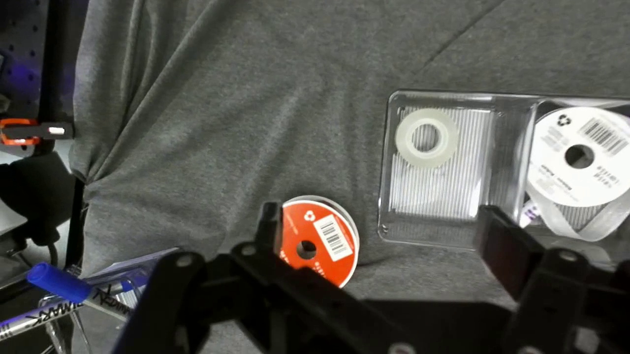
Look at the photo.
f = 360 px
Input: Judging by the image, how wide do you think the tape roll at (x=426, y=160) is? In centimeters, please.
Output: 5.9 cm
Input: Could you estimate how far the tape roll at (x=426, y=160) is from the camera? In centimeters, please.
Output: 34.7 cm
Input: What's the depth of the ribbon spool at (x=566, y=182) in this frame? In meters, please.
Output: 0.323 m
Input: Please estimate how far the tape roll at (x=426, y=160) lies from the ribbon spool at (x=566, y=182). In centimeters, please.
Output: 12.2 cm
